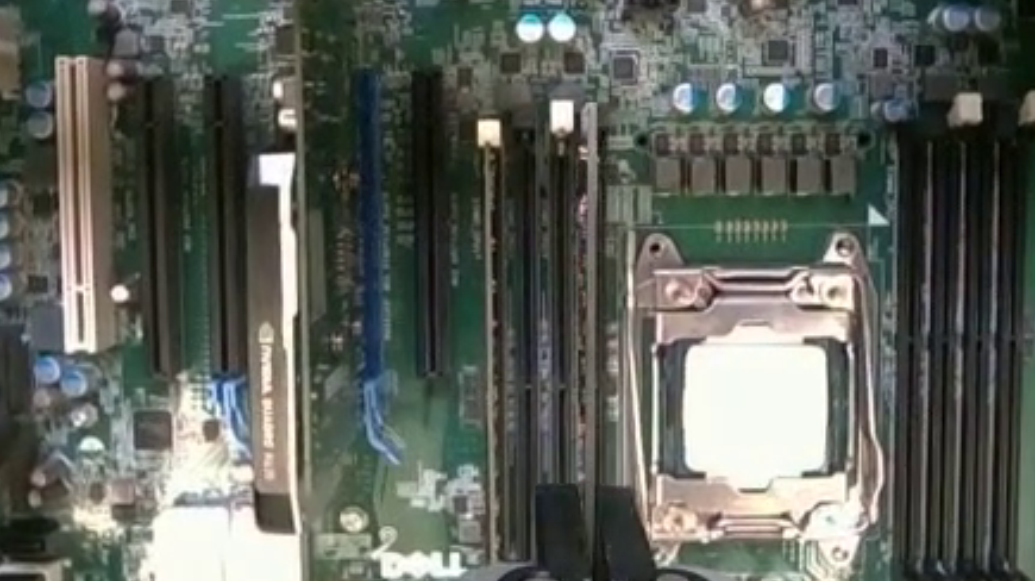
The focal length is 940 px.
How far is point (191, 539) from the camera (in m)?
0.28
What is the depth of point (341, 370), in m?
0.25
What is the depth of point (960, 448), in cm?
28.4
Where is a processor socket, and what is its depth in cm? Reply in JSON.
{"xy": [750, 384], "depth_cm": 27.7}
